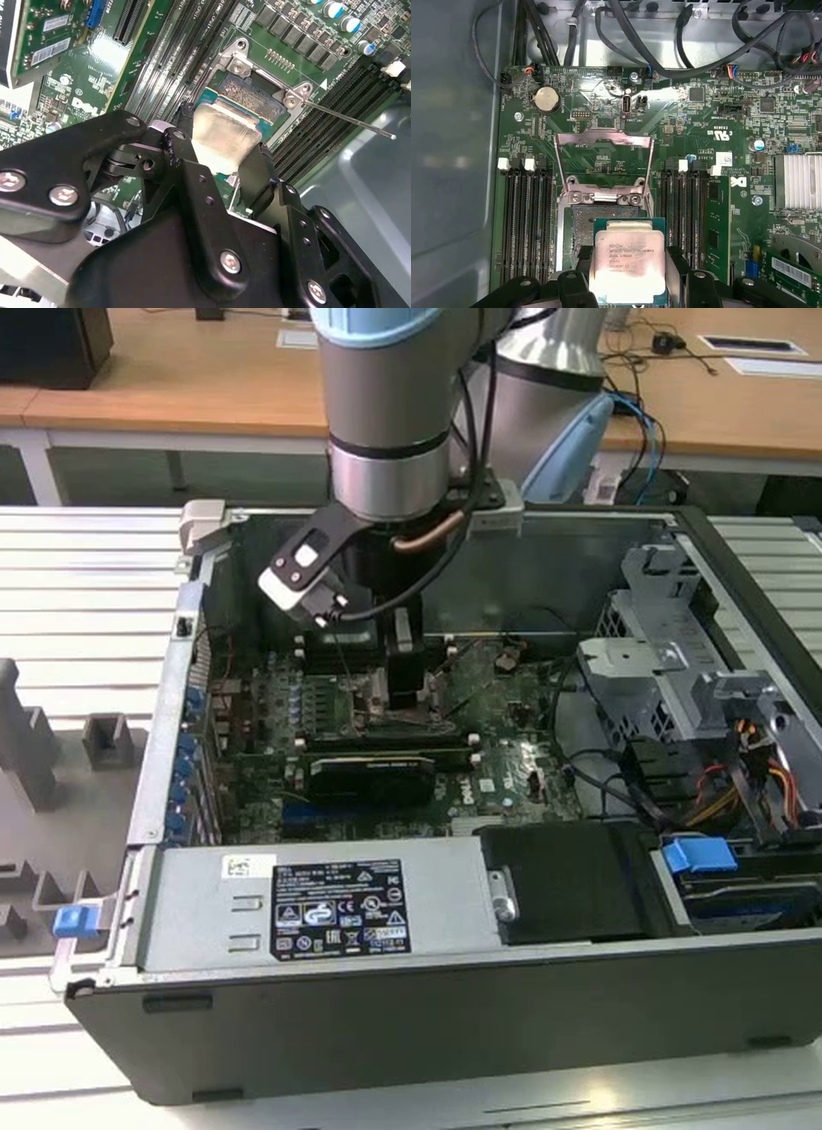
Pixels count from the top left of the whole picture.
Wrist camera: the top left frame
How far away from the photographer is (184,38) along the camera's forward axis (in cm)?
16.1

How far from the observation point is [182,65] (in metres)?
0.171

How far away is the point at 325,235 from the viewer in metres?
0.103

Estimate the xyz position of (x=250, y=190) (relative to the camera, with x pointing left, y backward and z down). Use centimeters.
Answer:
(-2.5, -13.6, 2.0)

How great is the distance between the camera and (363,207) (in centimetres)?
17.3

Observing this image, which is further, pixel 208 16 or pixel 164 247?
pixel 208 16

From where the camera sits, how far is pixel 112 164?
0.318 ft

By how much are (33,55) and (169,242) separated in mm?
103

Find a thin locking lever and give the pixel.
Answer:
[347, 119]

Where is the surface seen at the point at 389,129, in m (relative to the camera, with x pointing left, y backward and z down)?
(-0.136, -0.185, -0.017)

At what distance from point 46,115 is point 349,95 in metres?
0.226

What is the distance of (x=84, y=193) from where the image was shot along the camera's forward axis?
6.4 cm

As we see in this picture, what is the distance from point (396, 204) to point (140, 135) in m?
0.160

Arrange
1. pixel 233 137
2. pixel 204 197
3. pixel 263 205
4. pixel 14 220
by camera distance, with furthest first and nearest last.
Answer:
pixel 233 137
pixel 263 205
pixel 204 197
pixel 14 220

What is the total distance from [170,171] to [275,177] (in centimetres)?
5.8

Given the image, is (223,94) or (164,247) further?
(223,94)

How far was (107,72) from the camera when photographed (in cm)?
17.7

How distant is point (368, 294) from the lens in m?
0.080
